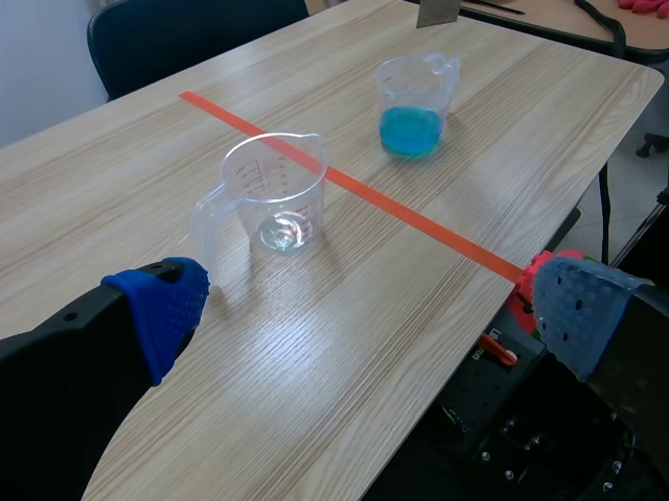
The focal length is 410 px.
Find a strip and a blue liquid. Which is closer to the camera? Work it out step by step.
Strip: at (473, 251), depth ≈ 40.2 cm
Blue liquid: at (410, 129), depth ≈ 47.3 cm
Compare the depths: 40.2 < 47.3
Answer: strip
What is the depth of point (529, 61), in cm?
66.5
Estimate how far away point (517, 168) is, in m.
0.48
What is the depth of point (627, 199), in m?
1.51
